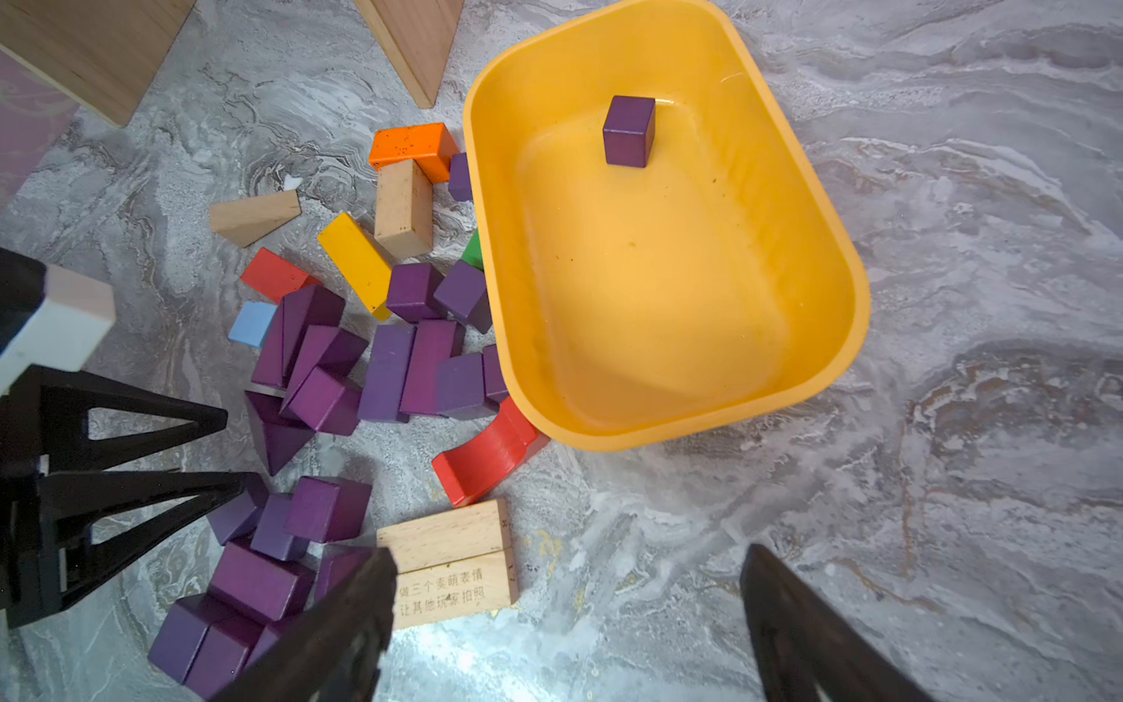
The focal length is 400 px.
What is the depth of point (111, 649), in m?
0.256
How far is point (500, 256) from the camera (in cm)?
21.8
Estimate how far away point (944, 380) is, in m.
0.206
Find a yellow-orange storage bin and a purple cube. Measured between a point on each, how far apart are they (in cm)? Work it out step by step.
Yellow-orange storage bin: pixel (680, 288), depth ≈ 24.7 cm
Purple cube: pixel (629, 123), depth ≈ 25.7 cm
Difference in the image plane ≈ 10.6 cm
Depth difference = 25.7 - 24.7 = 1.0 cm
Total distance = √(difference in the image plane² + depth difference²) = √(10.6² + 1.0²) = 10.6 cm
